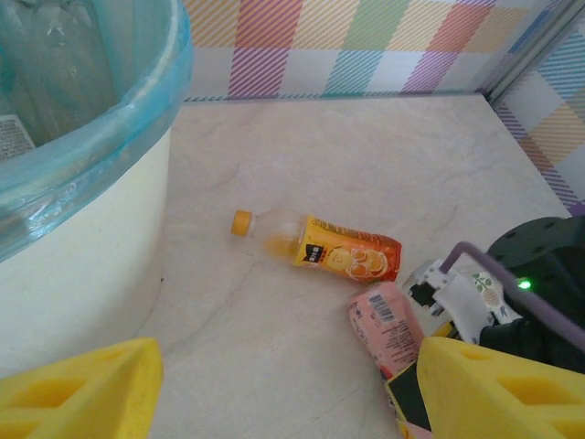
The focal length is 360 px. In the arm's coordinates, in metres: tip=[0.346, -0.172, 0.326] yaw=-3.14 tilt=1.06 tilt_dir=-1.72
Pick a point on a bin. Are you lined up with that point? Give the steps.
Bin: pixel (82, 198)
Going straight down, the gripper lands at: (203, 429)
Gap right in the image ≈ -0.067 m
Gap up in the image ≈ 0.049 m
Image right, in the arm's axes = (cos(yaw), sin(yaw)) = (cos(-3.14), sin(-3.14)) = (-1.000, -0.002)
Image up, in the arm's axes = (-sin(yaw), cos(yaw)) = (0.002, -1.000)
Move = gap right × image right + gap up × image up = -0.067 × (-1.000, -0.002) + 0.049 × (0.002, -1.000) = (0.067, -0.049) m
Target = tip + move = (0.346, -0.172) + (0.067, -0.049) = (0.413, -0.221) m
Length of the move = √(0.067² + (-0.049)²) = 0.083 m
Lined up (within 0.02 m)? 0.083 ≥ 0.02, so no
